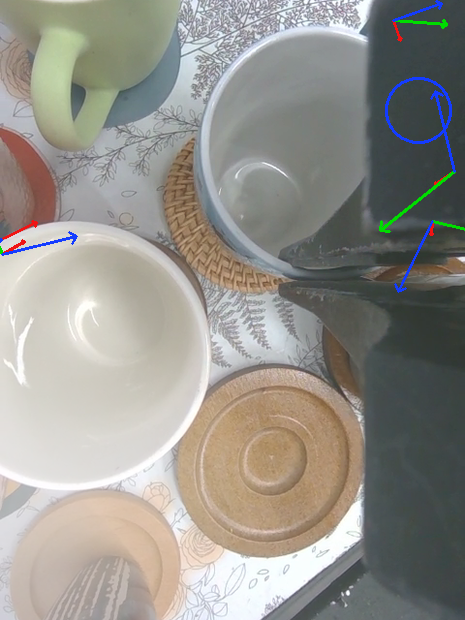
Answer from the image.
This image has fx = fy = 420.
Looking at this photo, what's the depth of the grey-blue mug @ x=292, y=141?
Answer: 17.2 centimetres.
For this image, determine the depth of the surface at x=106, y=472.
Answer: 13.6 centimetres.
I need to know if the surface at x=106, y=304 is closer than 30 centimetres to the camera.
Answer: Yep.
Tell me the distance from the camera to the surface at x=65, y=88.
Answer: 13.7 centimetres.
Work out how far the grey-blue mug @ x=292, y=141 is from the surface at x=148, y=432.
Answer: 12.7 centimetres.
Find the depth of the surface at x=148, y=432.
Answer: 14.6 centimetres.
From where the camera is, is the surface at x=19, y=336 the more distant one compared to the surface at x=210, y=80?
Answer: Nope.
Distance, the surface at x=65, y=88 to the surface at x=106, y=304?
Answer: 11.5 centimetres.
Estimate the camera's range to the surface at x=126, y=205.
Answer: 22.9 centimetres.
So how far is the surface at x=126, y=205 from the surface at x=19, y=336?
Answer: 9.8 centimetres.
